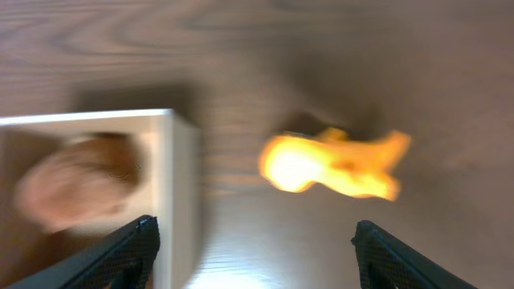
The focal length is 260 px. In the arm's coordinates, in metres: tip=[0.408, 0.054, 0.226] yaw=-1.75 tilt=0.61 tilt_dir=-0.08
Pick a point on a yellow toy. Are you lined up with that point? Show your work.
Yellow toy: pixel (343, 164)
Spot straight below the gripper: (268, 204)
Gap right in the image ≈ 0.080 m
Gap up in the image ≈ 0.045 m
Image right, in the arm's axes = (cos(yaw), sin(yaw)) = (cos(-1.75), sin(-1.75)) = (-0.178, -0.984)
Image up, in the arm's axes = (-sin(yaw), cos(yaw)) = (0.984, -0.178)
Move = gap right * image right + gap up * image up = 0.080 * (-0.178, -0.984) + 0.045 * (0.984, -0.178) = (0.030, -0.087) m
Goal = tip + move = (0.408, 0.054) + (0.030, -0.087) = (0.438, -0.033) m
Distance to move = sqrt(0.030^2 + (-0.087)^2) = 0.092 m
Lined up (within 0.02 m)? 0.092 >= 0.02, so no
